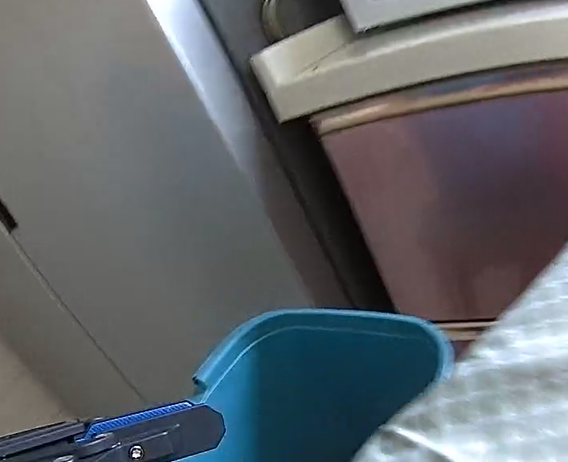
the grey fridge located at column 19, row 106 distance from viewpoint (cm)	60
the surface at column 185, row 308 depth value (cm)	71
